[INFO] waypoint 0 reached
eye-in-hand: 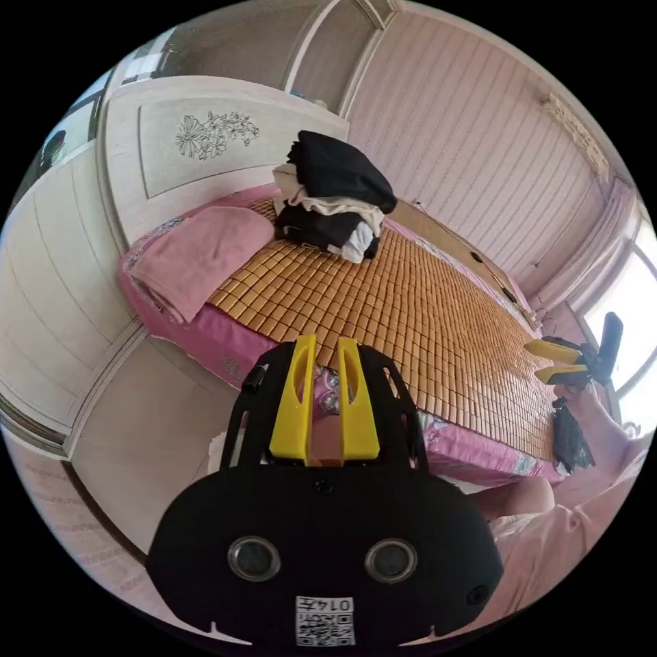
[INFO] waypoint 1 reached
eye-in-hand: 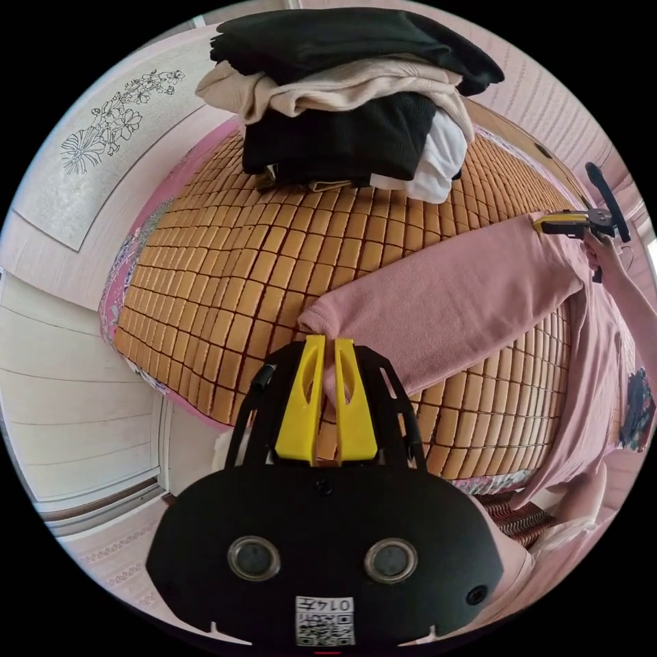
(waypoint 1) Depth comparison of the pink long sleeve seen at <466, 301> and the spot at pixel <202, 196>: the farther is the spot at pixel <202, 196>.
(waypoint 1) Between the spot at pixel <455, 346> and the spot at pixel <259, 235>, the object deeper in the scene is the spot at pixel <259, 235>.
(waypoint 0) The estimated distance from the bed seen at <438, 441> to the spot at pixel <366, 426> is 34.8 cm.
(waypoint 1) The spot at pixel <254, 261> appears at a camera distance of 19.0 cm.
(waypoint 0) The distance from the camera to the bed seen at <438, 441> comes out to 30.6 cm.
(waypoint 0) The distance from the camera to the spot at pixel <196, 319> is 31.3 cm.
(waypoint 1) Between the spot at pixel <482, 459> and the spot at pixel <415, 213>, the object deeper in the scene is the spot at pixel <415, 213>.
